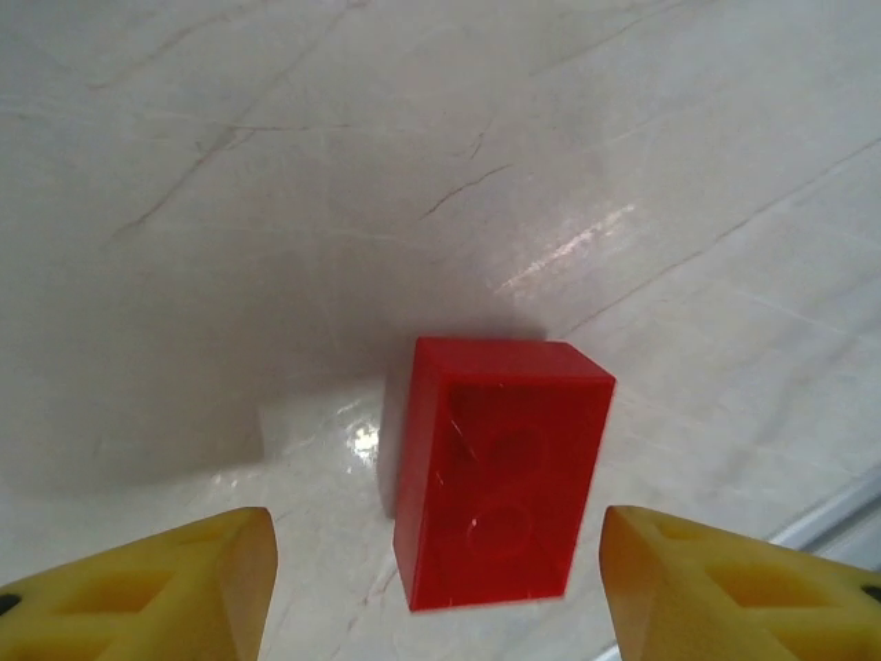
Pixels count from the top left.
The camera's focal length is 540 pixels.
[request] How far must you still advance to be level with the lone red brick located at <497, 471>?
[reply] 0.7 cm
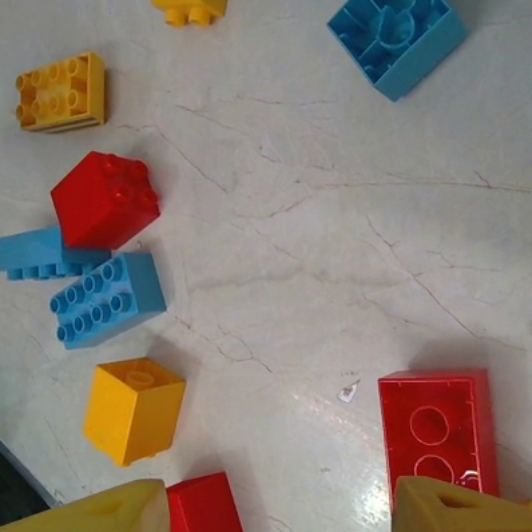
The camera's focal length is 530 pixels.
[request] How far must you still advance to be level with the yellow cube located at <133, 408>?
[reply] 12.5 cm
